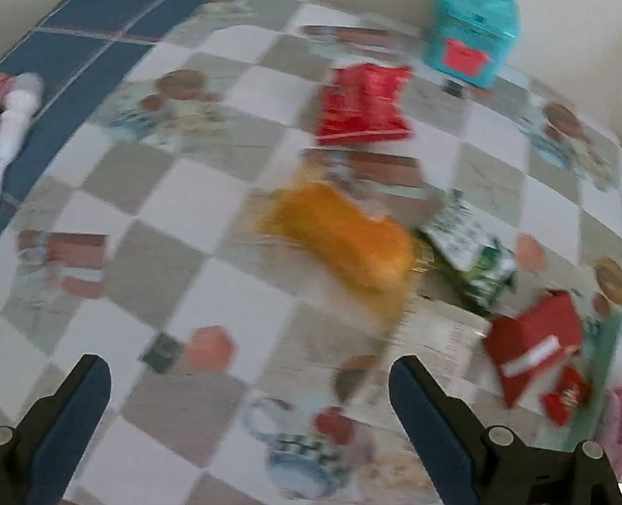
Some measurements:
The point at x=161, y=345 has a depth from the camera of 21.4 centimeters.
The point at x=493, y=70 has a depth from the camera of 29.3 centimeters.
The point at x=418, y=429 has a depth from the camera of 9.0 centimeters.
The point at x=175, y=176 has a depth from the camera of 26.1 centimeters.
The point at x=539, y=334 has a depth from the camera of 20.2 centimeters.
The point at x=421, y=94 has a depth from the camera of 30.8 centimeters.
